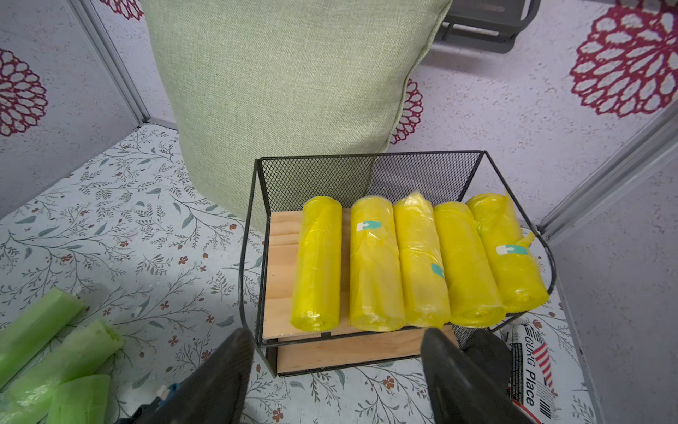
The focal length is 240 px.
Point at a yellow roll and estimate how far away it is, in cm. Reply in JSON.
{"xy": [378, 306], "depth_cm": 21.4}
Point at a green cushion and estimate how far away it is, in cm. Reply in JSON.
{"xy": [283, 77], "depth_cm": 30.0}
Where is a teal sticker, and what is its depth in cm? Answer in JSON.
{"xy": [505, 249], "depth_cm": 25.8}
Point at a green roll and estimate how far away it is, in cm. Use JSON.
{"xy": [81, 396], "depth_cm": 29.0}
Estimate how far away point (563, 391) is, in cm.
36.6
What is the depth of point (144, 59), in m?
0.63
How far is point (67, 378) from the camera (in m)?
0.31
